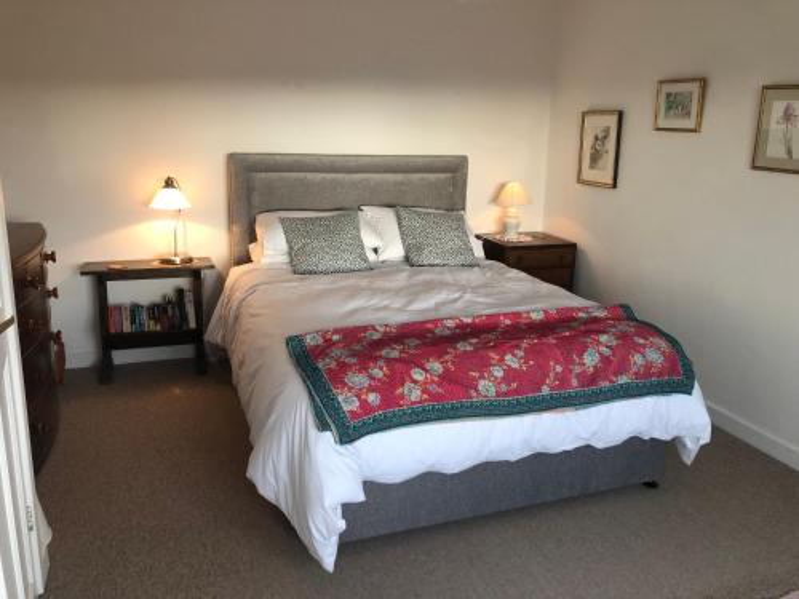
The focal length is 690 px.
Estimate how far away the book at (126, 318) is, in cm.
405.1
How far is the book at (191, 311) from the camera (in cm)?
413.7
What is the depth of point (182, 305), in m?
4.14
